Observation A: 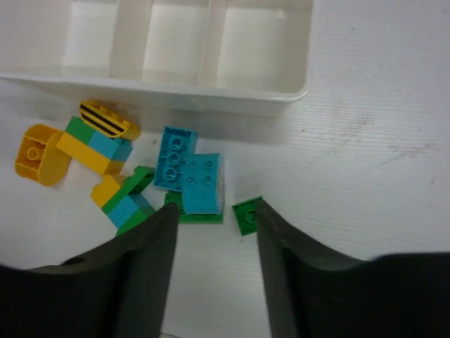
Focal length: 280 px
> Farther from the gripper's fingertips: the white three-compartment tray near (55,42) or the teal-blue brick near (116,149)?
The white three-compartment tray.
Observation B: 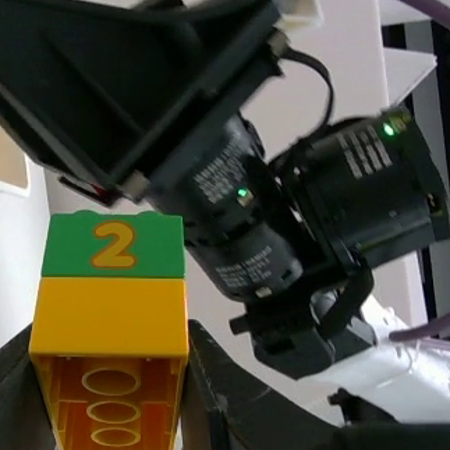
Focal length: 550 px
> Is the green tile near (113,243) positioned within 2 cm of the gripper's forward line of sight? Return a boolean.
False
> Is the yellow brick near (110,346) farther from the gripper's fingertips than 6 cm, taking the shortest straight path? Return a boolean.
False
